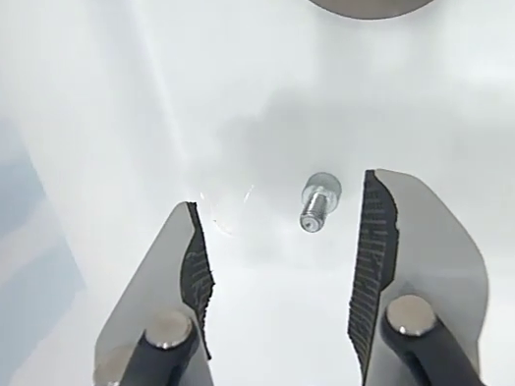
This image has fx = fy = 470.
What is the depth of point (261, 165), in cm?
16.6
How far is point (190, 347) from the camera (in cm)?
8.6
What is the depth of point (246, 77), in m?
0.148
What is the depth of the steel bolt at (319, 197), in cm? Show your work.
Real size ≈ 2.2 cm
Opposite edges: (308, 232), (328, 172)
Apparent size = √((328 - 308)² + (232 - 172)²) = 63 px
Distance from the camera = focal length × real size / apparent size = 470 × 2.2 / 63 = 16.4 cm
